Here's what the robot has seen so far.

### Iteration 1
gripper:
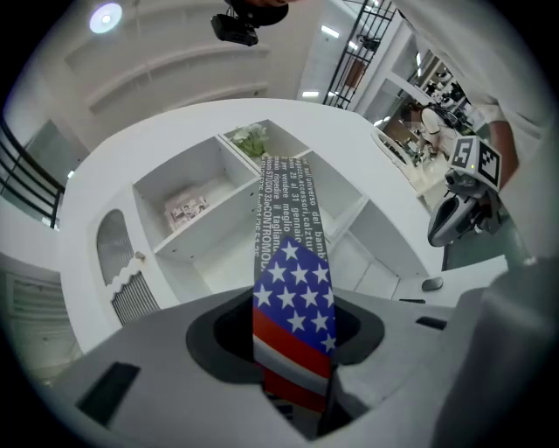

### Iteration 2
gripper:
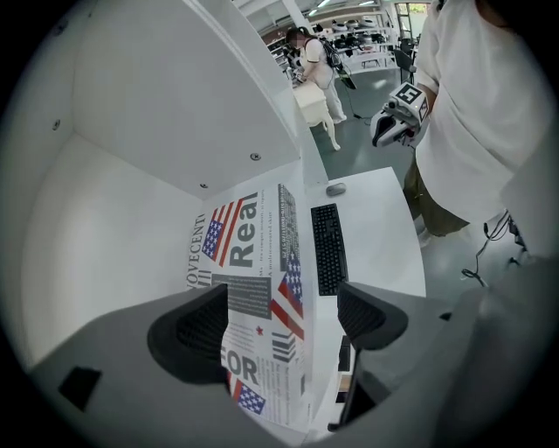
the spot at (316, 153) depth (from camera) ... 51 centimetres
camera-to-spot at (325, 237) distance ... 61 centimetres
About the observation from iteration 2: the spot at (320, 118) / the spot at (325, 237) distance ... 140 centimetres
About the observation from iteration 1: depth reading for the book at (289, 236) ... 8 centimetres
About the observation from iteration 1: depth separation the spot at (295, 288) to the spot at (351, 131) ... 115 centimetres
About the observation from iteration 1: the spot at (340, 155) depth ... 94 centimetres
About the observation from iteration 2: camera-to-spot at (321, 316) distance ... 50 centimetres
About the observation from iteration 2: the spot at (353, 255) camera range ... 54 centimetres
